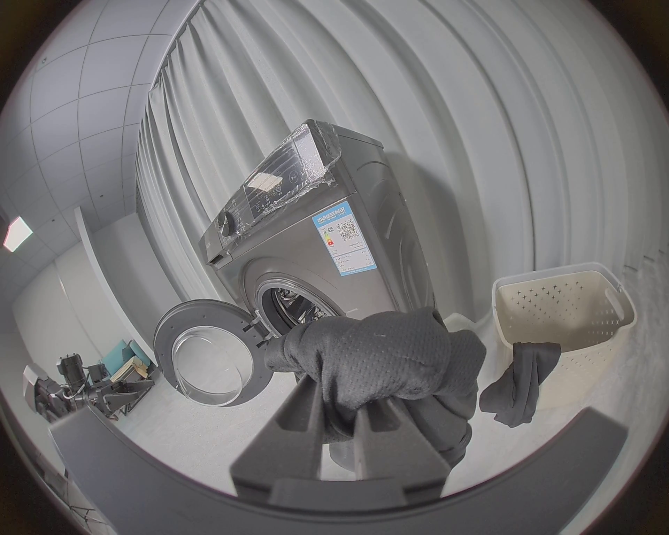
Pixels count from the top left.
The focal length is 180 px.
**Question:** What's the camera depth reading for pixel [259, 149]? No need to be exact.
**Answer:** About 0.84 meters.

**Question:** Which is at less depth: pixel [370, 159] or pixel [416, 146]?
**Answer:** Pixel [370, 159].

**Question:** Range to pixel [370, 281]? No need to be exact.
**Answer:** About 0.29 meters.

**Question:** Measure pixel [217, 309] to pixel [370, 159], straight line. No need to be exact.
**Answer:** About 0.61 meters.

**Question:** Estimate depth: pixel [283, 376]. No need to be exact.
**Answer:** About 0.96 meters.

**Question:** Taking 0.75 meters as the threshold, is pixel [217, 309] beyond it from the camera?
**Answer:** Nope.

